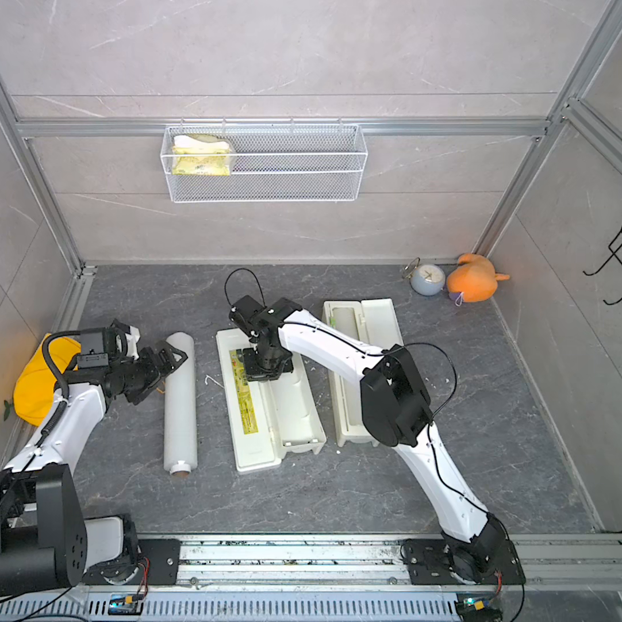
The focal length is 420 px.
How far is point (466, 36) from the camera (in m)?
0.81
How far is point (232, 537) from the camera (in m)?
0.79
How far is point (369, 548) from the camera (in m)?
0.77
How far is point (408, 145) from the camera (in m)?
0.99
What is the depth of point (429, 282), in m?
1.14
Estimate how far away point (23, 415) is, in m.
0.93
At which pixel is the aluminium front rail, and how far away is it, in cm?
(210, 563), 76.3 cm
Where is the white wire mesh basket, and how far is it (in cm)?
(224, 162), 88.4 cm
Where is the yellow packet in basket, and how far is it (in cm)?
(192, 154), 88.5 cm
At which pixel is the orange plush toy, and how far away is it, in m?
(475, 276), 1.093 m
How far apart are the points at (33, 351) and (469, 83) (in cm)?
117.6
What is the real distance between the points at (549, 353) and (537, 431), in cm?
19.2
